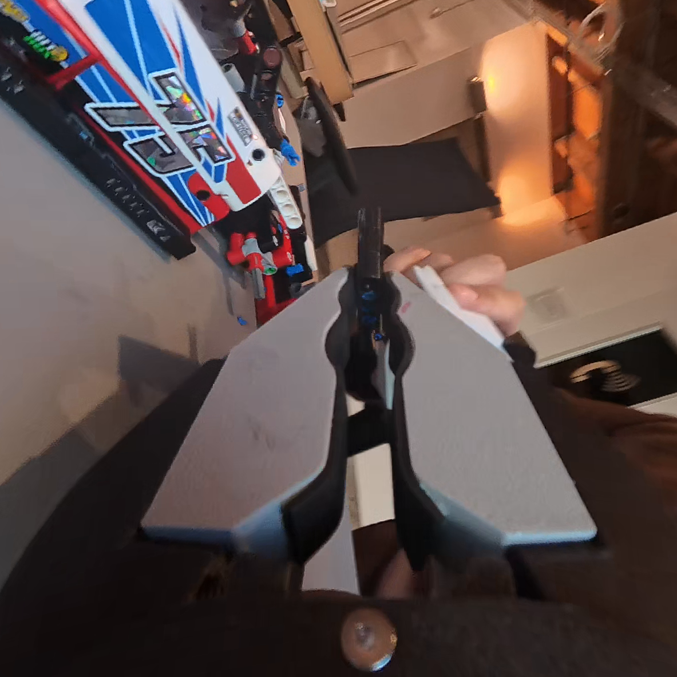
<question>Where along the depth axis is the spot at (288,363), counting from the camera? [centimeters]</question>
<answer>~9.6 cm</answer>
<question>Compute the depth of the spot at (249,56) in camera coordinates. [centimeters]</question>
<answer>~20.2 cm</answer>
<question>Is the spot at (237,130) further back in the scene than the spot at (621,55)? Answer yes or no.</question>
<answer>No</answer>
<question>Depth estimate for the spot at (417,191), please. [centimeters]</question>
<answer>~116.2 cm</answer>
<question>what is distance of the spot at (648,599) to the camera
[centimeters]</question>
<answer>~5.6 cm</answer>
